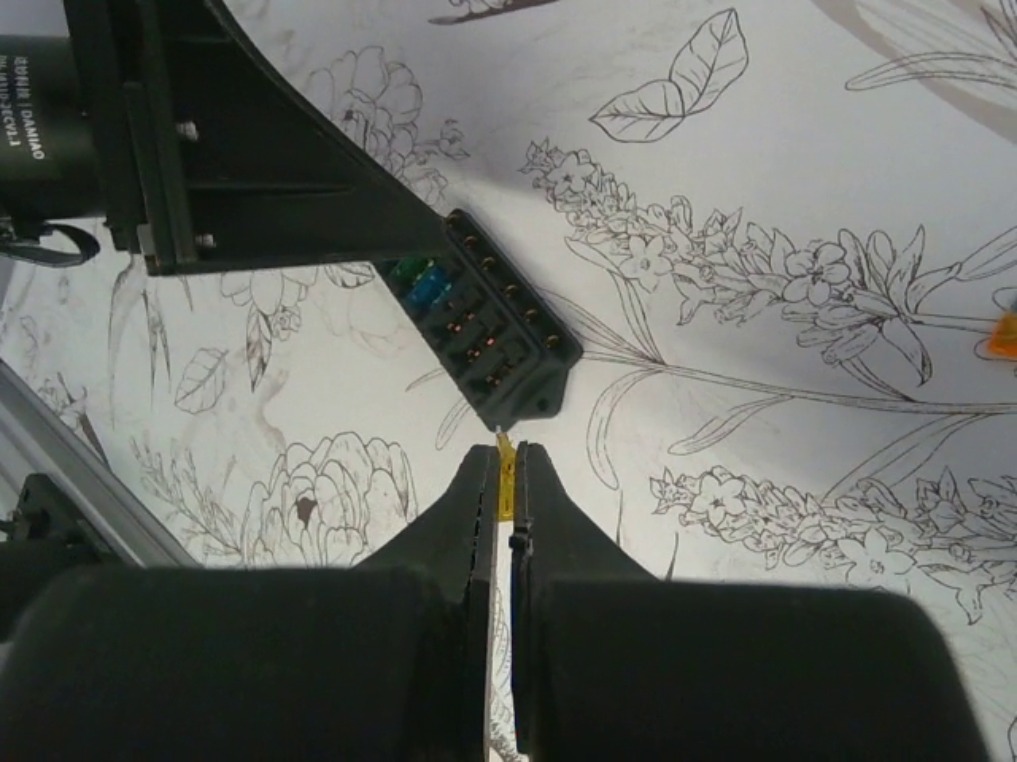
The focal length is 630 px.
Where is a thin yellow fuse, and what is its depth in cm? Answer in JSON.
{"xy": [506, 478], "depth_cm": 12.0}
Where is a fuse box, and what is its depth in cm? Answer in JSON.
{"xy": [494, 326], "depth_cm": 24.5}
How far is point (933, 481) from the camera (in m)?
0.190
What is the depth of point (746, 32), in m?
0.233
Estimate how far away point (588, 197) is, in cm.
26.1
